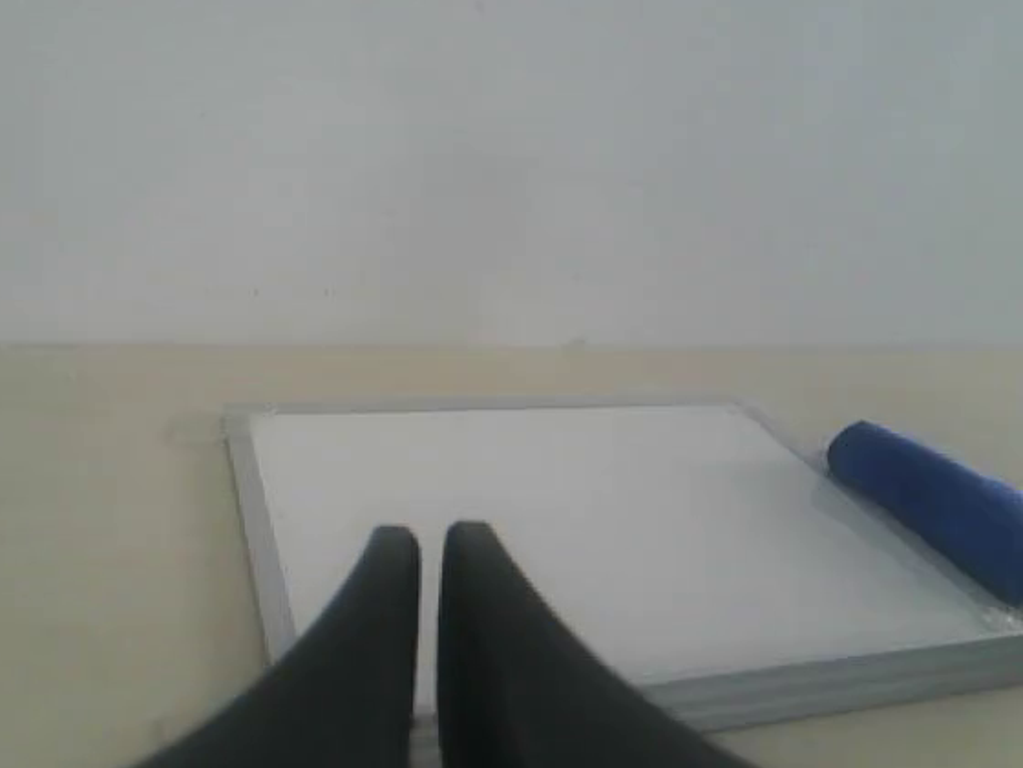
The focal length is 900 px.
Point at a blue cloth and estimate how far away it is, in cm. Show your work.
Position in the image: (932, 496)
Edges: (917, 537), (967, 467)
Size in the image = √((967 - 917)² + (537 - 467)²) = 86 px
Real size ≈ 5.1 cm
Depth = focal length · real size / size in the image = 900 · 5.1 / 86 = 53.4 cm
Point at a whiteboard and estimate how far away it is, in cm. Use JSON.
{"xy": [585, 523], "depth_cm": 53.1}
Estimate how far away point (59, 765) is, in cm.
34.1
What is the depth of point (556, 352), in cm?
76.7
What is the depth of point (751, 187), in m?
0.712
